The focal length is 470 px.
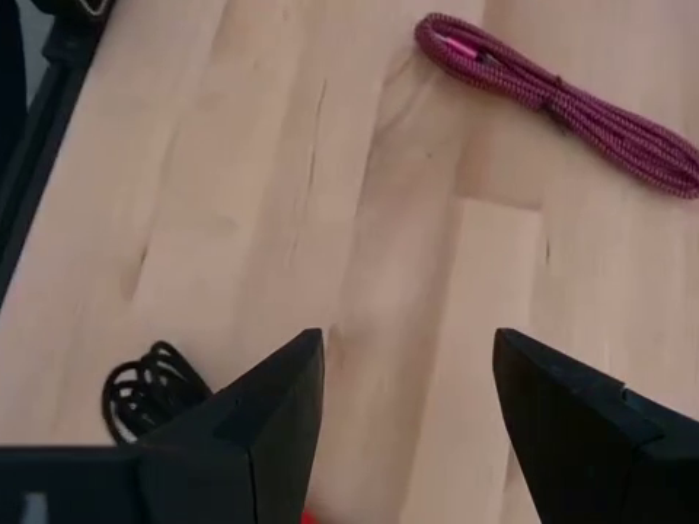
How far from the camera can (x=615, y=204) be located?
0.773 ft

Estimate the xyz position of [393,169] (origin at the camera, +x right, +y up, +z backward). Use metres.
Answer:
(0.023, 0.047, -0.238)

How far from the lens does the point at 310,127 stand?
0.242 meters

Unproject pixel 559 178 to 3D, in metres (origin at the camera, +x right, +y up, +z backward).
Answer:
(0.109, 0.043, -0.238)

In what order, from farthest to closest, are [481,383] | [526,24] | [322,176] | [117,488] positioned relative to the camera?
[526,24] → [322,176] → [481,383] → [117,488]

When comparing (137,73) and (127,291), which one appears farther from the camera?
(137,73)

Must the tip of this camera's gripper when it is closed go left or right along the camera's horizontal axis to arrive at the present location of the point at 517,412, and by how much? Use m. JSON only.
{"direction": "right", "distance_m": 0.017}

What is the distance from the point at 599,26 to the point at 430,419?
0.234 metres

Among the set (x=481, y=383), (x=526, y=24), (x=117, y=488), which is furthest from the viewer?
(x=526, y=24)

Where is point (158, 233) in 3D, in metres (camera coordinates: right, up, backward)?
(-0.091, 0.013, -0.229)

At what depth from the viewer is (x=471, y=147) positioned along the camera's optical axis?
9.48 inches

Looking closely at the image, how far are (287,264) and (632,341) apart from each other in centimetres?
17.1

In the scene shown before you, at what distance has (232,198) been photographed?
0.233 m

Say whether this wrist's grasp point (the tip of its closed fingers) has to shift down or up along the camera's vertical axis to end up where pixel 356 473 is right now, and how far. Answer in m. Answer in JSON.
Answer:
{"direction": "down", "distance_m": 0.075}

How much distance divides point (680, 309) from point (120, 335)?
0.885 feet

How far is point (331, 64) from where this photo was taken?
0.250 meters

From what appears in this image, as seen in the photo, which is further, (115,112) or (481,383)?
(115,112)

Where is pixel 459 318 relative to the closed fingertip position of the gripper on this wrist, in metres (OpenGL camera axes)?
(0.037, -0.007, -0.114)

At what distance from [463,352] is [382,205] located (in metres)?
0.081

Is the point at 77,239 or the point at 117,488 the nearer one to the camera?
the point at 117,488

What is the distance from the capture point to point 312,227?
0.231m

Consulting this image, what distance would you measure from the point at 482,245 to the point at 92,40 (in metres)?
0.224

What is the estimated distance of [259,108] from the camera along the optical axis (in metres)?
0.244

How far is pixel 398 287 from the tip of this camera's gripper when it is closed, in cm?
11.7

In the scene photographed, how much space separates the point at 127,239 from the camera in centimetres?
22.8

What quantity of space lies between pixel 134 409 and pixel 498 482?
159 mm

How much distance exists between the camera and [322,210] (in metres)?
0.233
